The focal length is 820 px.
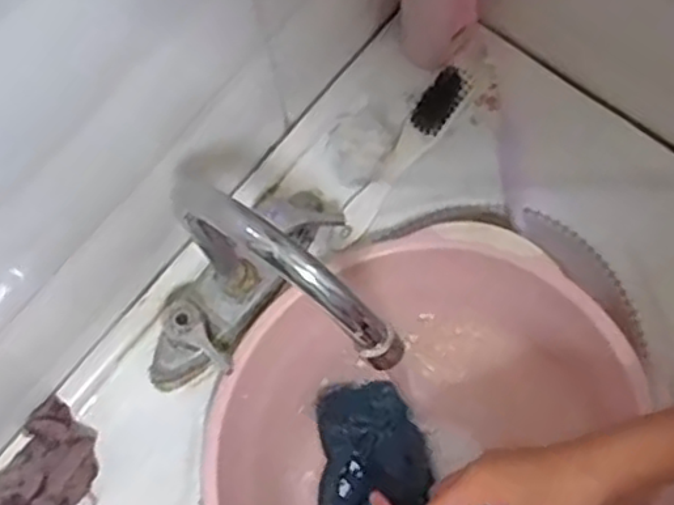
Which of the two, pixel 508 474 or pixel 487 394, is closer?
pixel 508 474

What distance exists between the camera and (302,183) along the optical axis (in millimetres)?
692

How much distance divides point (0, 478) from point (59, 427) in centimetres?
5.4

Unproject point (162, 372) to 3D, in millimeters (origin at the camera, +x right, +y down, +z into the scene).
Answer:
(-133, 91, 633)

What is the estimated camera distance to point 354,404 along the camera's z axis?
2.277ft

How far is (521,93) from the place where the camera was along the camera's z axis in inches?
27.88

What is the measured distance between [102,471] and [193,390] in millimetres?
90

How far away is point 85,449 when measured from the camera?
61.7cm

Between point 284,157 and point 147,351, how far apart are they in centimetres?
19.6

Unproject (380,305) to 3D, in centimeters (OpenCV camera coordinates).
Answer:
(3.7, 4.5, 70.2)

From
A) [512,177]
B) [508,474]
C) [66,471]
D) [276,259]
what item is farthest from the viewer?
[512,177]

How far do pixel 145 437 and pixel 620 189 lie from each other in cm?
43.6

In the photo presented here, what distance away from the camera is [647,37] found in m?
0.59

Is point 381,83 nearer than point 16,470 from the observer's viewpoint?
No

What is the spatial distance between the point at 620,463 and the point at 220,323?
0.31 m

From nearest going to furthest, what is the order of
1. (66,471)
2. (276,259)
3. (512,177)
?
1. (276,259)
2. (66,471)
3. (512,177)

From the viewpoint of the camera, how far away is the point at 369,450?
0.68 m

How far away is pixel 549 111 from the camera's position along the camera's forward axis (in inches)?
27.87

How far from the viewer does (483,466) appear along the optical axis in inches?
20.46

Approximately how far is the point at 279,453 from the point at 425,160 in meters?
0.28

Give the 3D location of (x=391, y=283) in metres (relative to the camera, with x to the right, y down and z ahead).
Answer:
(0.047, 0.026, 0.696)

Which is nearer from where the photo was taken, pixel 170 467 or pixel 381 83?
pixel 170 467

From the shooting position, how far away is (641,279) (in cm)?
66.5
